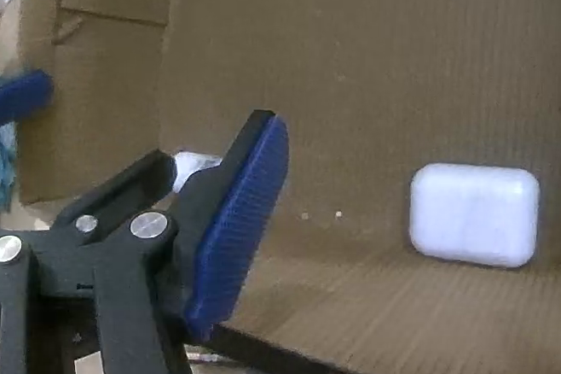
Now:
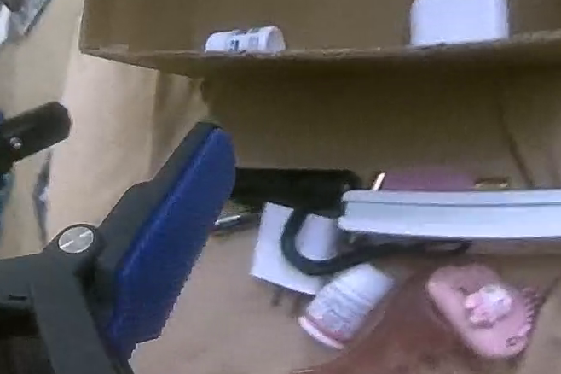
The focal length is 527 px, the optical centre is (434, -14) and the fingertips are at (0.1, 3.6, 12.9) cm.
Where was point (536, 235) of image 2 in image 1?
out of view
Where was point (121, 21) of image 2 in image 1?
[64, 155]
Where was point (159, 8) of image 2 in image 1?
[107, 123]
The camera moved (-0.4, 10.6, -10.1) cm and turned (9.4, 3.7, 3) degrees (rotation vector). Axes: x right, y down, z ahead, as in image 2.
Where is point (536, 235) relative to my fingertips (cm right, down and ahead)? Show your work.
Same point in image 1: out of view, so can't triangulate
Depth ≈ 19.2 cm
Right of the camera ≈ 4.1 cm
Down from the camera ≈ 10.0 cm
Offset = (right, down, depth) - fingertips = (4.1, 10.0, 19.2) - (0.1, 3.6, 12.9) = (4.0, 6.4, 6.3) cm
If I closed now, would that point be between the fingertips? no
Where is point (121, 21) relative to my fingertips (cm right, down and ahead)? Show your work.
Same point in image 1: (64, 155)
Lens distortion: too large to triangulate
Depth ≈ 28.0 cm
Right of the camera ≈ -19.1 cm
Down from the camera ≈ 2.2 cm
Offset = (right, down, depth) - fingertips = (-19.1, 2.2, 28.0) - (0.1, 3.6, 12.9) = (-19.2, -1.4, 15.1) cm
If I closed now, would that point be between the fingertips? no
